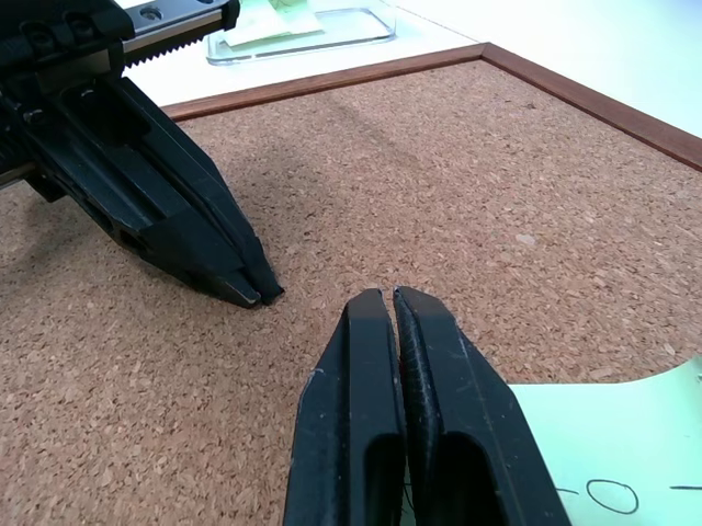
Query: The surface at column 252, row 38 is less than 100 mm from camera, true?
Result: No.
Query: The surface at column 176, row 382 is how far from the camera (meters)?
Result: Depth: 0.104 m.
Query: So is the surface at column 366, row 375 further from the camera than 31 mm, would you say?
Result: Yes.
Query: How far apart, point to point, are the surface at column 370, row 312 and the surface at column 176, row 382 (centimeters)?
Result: I'd say 5.3 cm.
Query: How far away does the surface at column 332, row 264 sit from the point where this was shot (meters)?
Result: Approximately 0.132 m.
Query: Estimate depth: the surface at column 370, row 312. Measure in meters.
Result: The camera is 0.087 m from the surface at column 370, row 312.
